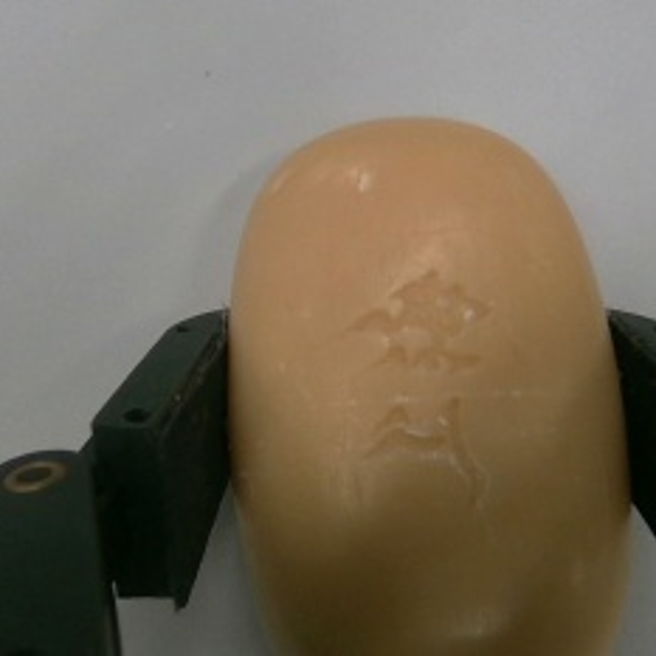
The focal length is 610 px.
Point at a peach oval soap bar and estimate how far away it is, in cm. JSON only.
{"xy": [429, 432], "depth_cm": 7.4}
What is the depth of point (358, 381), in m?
0.076
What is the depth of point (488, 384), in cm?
7.5
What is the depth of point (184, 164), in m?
0.118
